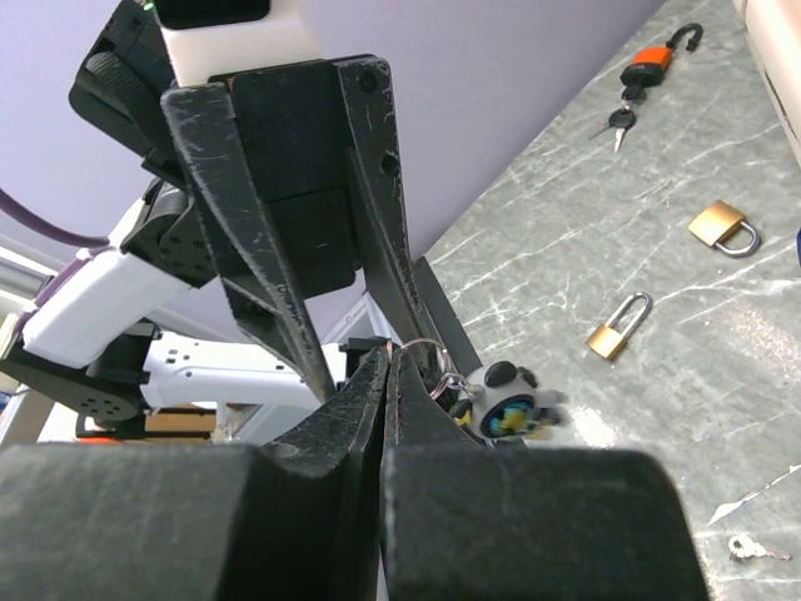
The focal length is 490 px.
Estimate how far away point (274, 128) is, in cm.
17.9
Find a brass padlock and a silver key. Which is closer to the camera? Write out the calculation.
Brass padlock: pixel (721, 219), depth ≈ 44.3 cm
Silver key: pixel (744, 547), depth ≈ 34.2 cm
Compare the depths: 34.2 < 44.3
Answer: silver key
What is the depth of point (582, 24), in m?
0.658
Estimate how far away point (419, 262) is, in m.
0.776
